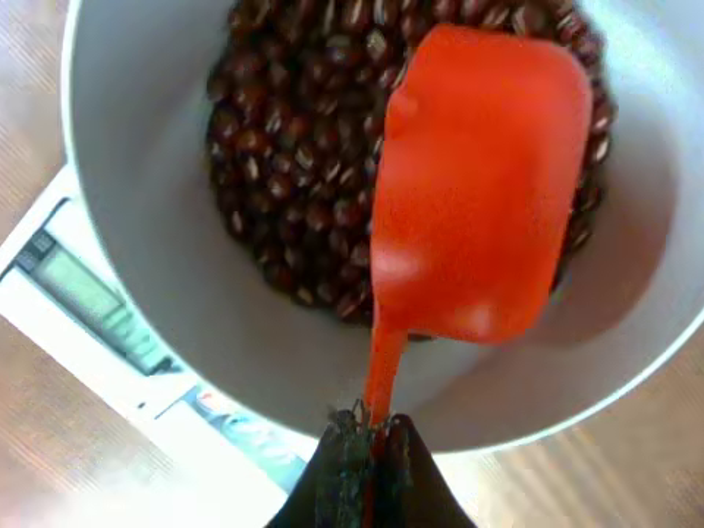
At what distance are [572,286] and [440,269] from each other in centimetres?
5.9

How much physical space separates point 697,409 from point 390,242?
0.177m

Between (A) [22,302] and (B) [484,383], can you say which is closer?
(B) [484,383]

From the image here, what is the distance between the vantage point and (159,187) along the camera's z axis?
0.121 meters

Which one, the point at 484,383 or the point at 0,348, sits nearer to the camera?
the point at 484,383

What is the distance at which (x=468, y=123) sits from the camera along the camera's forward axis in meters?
0.086

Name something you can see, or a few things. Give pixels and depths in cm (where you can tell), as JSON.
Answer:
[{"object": "red scoop", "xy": [480, 185], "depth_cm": 8.5}, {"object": "white bowl", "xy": [691, 206]}]

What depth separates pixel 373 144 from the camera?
131 millimetres

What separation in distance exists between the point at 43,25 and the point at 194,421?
14.6 centimetres

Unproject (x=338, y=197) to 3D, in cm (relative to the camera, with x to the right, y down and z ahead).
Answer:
(-0.4, -1.9, 13.7)

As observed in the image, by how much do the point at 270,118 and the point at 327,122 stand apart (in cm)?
1.6

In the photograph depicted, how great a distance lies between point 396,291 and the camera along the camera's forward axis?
0.088 m

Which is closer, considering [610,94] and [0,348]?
[610,94]

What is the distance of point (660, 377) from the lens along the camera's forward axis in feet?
0.594

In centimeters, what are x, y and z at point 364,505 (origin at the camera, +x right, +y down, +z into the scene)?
(0.2, 3.6, 7.0)

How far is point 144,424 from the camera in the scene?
0.191 meters

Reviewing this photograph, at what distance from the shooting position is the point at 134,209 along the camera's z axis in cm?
11.1

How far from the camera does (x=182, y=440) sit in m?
0.191
